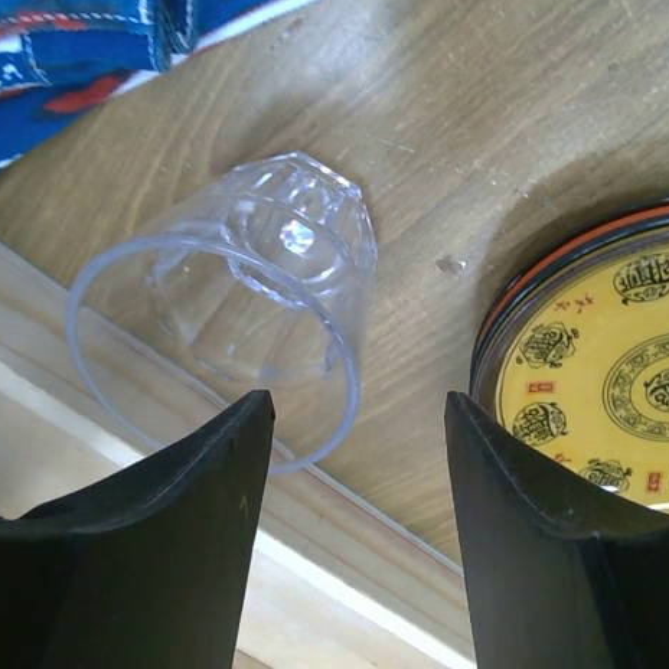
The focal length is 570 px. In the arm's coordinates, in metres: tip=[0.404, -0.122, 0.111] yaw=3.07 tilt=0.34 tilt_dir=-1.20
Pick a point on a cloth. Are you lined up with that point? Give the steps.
Cloth: pixel (20, 55)
Going straight down, the gripper lands at: (400, 252)
Gap right in the picture ≈ -0.107 m
Gap up in the picture ≈ 0.077 m
Picture right, in the arm's axes = (cos(yaw), sin(yaw)) = (cos(3.07), sin(3.07)) = (-0.997, 0.072)
Picture up, in the arm's axes = (-sin(yaw), cos(yaw)) = (-0.072, -0.997)
Move = gap right × picture right + gap up × picture up = -0.107 × (-0.997, 0.072) + 0.077 × (-0.072, -0.997) = (0.101, -0.084) m
Goal = tip + move = (0.404, -0.122) + (0.101, -0.084) = (0.505, -0.206) m
Length of the move = √(0.101² + (-0.084)²) = 0.131 m
Lined up (within 0.02 m)? 0.131 ≥ 0.02, so no
